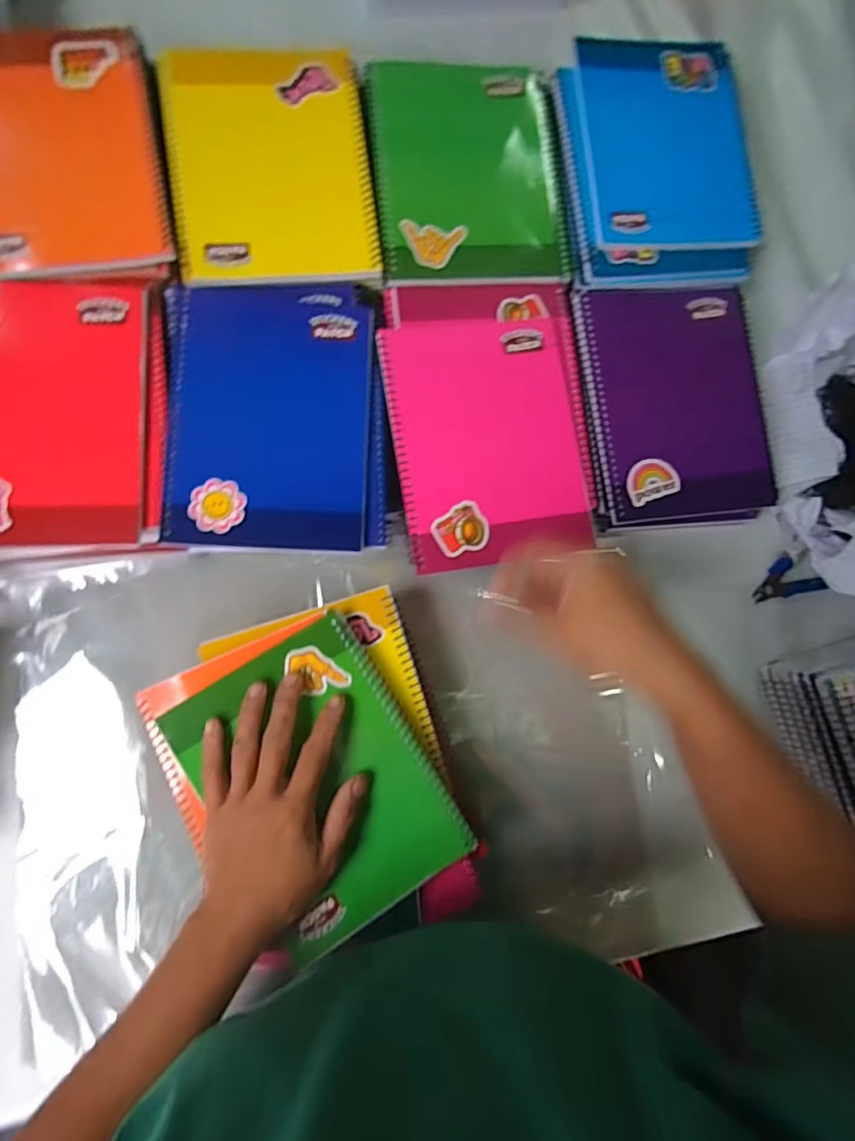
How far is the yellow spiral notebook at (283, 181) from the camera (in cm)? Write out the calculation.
Endpoints: (265, 50), (265, 283)
True size: about 18.9 cm
Size in pixels = 283 - 50 = 233 px
Focal length: about 530 px
Depth = focal length * true size / size in pixels = 530 * 18.9 / 233 = 43.0 cm
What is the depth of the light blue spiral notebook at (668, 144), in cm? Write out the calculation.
Endpoints: (667, 41), (667, 250)
True size: about 18.5 cm
Size in pixels = 250 - 41 = 209 px
Depth = focal length * true size / size in pixels = 530 * 18.5 / 209 = 46.9 cm
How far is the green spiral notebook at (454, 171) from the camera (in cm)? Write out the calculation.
Endpoints: (465, 65), (465, 281)
True size: about 18.6 cm
Size in pixels = 281 - 65 = 216 px
Depth = focal length * true size / size in pixels = 530 * 18.6 / 216 = 45.6 cm
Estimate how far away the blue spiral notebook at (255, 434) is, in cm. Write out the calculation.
Endpoints: (267, 286), (267, 549)
True size: about 20.0 cm
Size in pixels = 549 - 286 = 263 px
Depth = focal length * true size / size in pixels = 530 * 20.0 / 263 = 40.3 cm
